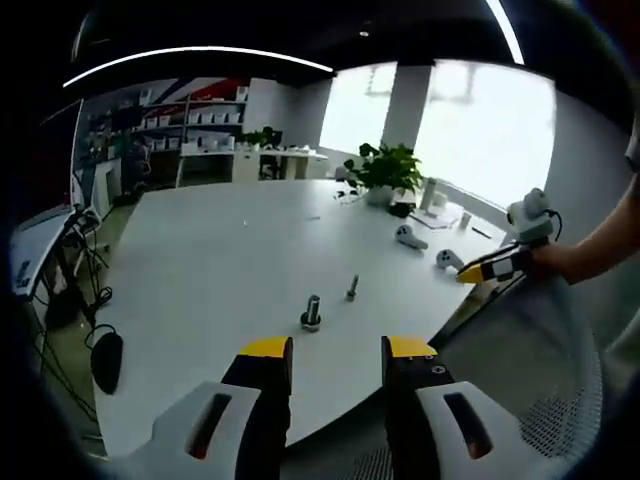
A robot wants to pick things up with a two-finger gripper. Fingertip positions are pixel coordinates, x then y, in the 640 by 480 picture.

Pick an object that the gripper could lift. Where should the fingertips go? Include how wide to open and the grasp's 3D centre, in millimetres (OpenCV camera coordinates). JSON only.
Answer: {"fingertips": [[298, 311], [325, 316]], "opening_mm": 46, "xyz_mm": [-36, 113, 331]}

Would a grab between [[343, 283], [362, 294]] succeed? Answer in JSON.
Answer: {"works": true}

